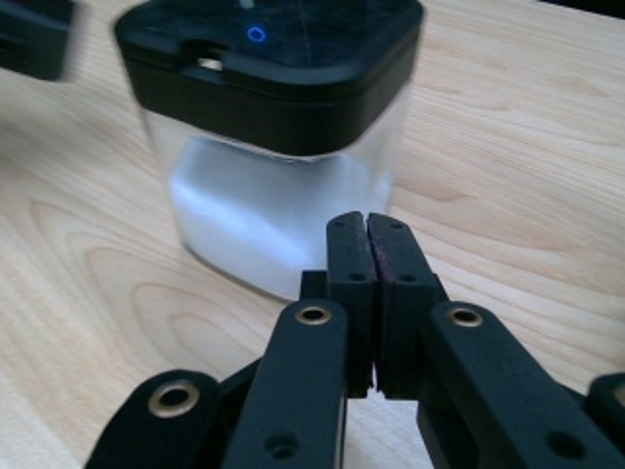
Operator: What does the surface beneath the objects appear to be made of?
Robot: It appears to be made of light-coloured wood or a wood-look laminate.
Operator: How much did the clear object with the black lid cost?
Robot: The photo doesn't show what it cost, so I can't tell.
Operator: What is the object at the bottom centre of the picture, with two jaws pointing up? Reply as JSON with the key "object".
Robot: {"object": "robot gripper"}
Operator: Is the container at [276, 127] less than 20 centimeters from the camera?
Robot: Yes
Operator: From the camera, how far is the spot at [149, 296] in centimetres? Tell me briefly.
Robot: Close to 15.8 centimeters.
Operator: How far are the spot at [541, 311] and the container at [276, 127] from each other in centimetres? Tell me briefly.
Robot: It comes to 11.8 centimeters.
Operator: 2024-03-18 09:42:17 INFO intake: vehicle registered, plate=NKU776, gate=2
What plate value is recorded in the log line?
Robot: NKU776
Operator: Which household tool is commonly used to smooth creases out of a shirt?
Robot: A clothes iron
